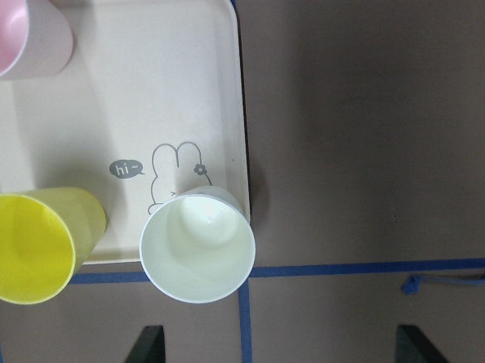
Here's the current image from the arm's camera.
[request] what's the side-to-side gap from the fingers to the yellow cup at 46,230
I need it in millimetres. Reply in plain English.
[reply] The lateral offset of the yellow cup at 46,230 from the gripper fingertips is 181 millimetres left.
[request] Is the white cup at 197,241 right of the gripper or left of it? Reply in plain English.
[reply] Aligning the TCP with the white cup at 197,241 requires a shift to the left.
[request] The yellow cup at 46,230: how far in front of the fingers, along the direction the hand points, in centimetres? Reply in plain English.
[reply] Along the tool axis, the yellow cup at 46,230 sits beyond the tool tip by 14 centimetres.
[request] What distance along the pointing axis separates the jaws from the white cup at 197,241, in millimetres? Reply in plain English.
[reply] The approach depth from the fingertips to the white cup at 197,241 is about 177 millimetres.
